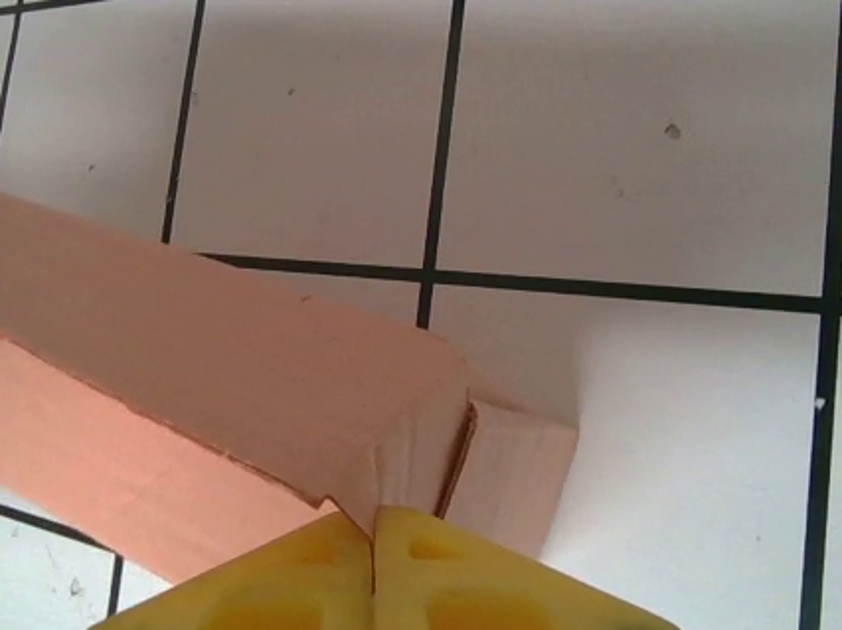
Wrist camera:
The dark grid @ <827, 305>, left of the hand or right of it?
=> Right.
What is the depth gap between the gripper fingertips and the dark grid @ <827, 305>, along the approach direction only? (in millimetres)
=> About 87 mm.
